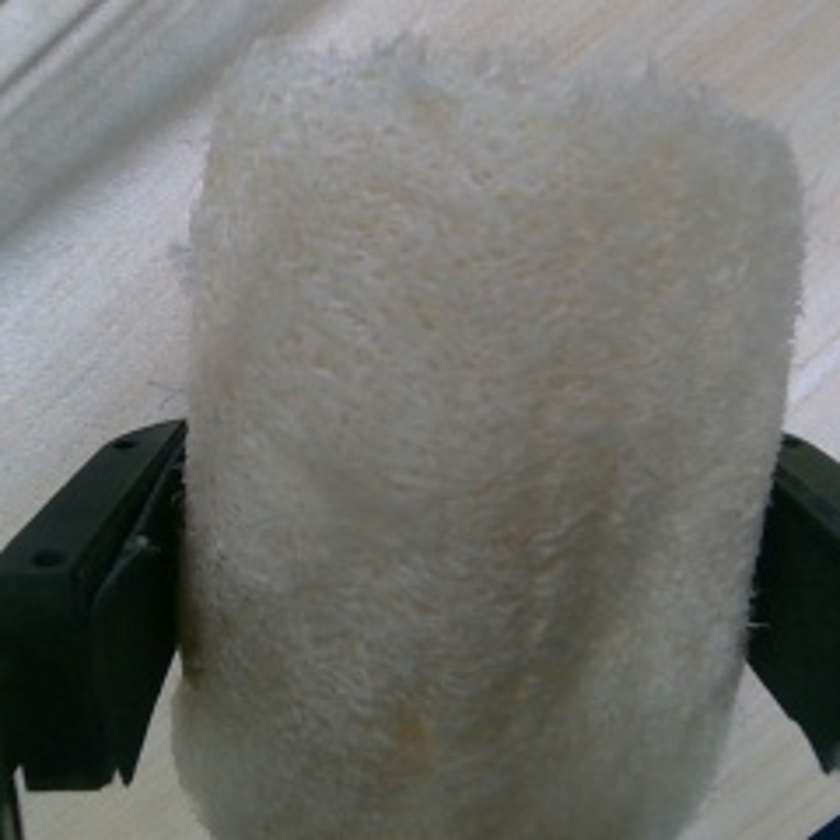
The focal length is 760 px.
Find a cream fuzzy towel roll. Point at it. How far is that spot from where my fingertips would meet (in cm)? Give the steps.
Where the fingertips would meet: at (439, 470), depth: about 11.4 cm
Cream fuzzy towel roll: at (491, 435), depth: about 6.2 cm
Ahead = object depth - fingertip depth = 6.2 - 11.4 = -5.2 cm
Right of the fingertips: about 0.0 cm
Down from the fingertips: about -0.6 cm
Total distance = sqrt(ahead^2 + right^2 + down^2) = sqrt((-5.2)^2 + 0.0^2 + (-0.6)^2) = 5.2 cm
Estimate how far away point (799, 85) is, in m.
0.12
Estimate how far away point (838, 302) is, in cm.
12.8
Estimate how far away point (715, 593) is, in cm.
7.2
